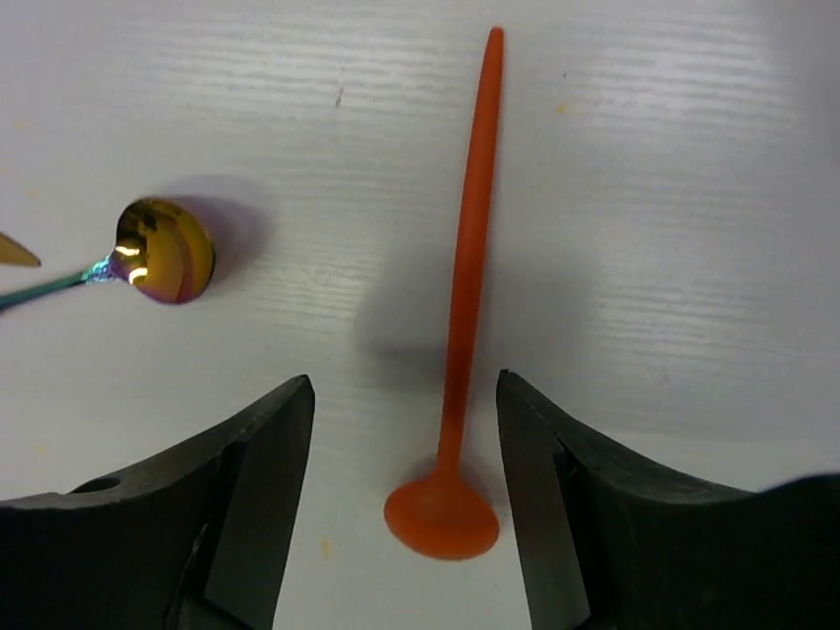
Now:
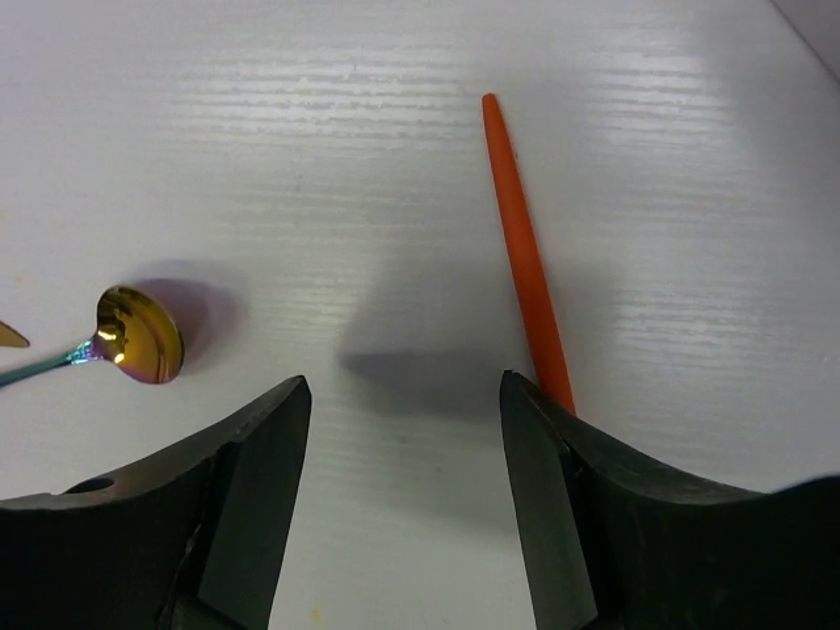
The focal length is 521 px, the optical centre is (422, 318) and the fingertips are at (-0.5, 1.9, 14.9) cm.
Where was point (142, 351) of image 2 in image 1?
[165, 268]
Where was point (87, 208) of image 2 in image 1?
[111, 116]
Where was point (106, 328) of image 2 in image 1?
[127, 243]
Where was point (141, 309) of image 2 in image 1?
[170, 222]
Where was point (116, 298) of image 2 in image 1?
[142, 211]
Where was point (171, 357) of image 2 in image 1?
[198, 275]
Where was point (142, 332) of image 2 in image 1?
[167, 248]
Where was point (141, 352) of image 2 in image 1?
[163, 270]
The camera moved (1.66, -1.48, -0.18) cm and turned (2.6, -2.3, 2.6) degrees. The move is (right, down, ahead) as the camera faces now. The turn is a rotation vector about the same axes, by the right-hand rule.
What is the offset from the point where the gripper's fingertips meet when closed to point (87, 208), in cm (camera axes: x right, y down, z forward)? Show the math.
Same point in image 1: (111, 116)
Lens distortion: small
With the camera's turn undone = (111, 116) rotated by (-2.6, 2.3, -2.6) degrees = (135, 160)
Shift in x = 135 − 87 = 48 px
Pixels from centre = 135 − 422 = -287 px
Depth = (focal length × move right − pixels from centre × move ahead) / shift = (521 × 1.66 − (-287) × (-0.18)) / 48 = (864.86 − 51.66) / 48 = 813.2 / 48 = 16.9 cm
Right of the camera = (x − centre x) × depth / focal length = (87 − 422) × 16.9 / 521 = -10.9 cm
Down from the camera = (y − centre y) × depth / focal length = (208 − 318) × 16.9 / 521 = -3.6 cm
Offset = (right, down, depth) − fingertips = (-10.9, -3.6, 16.9) − (-0.5, 1.9, 14.9) = (-10.4, -5.5, 2.0) cm
Between the fingers? no
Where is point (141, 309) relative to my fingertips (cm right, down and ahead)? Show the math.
Same point in image 1: (170, 222)
Lens distortion: small
With the camera's turn undone = (170, 222) rotated by (-2.6, 2.3, -2.6) degrees = (193, 259)
Shift in x = 193 − 141 = 52 px
Pixels from centre = 193 − 422 = -229 px
Depth = (focal length × move right − pixels from centre × move ahead) / shift = (521 × 1.66 − (-229) × (-0.18)) / 52 = (864.86 − 41.22) / 52 = 823.64 / 52 = 15.8 cm
Right of the camera = (x − centre x) × depth / focal length = (141 − 422) × 15.8 / 521 = -8.5 cm
Down from the camera = (y − centre y) × depth / focal length = (309 − 318) × 15.8 / 521 = -0.3 cm
Offset = (right, down, depth) − fingertips = (-8.5, -0.3, 15.8) − (-0.5, 1.9, 14.9) = (-8.0, -2.2, 0.9) cm
Between the fingers? no
